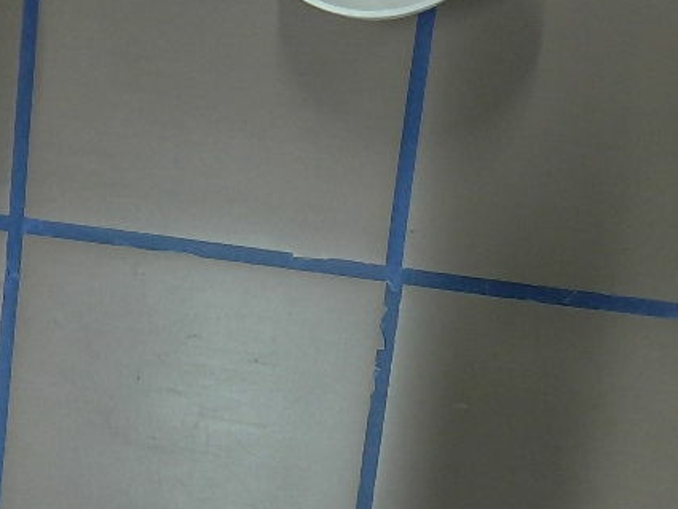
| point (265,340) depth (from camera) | 45.7 centimeters |
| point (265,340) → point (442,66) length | 19.6 centimeters |
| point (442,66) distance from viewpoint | 43.6 centimeters |
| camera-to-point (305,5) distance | 44.3 centimeters |
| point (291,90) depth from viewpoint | 44.6 centimeters |
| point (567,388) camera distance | 43.8 centimeters |
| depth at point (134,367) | 46.7 centimeters |
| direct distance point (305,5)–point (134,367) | 24.7 centimeters |
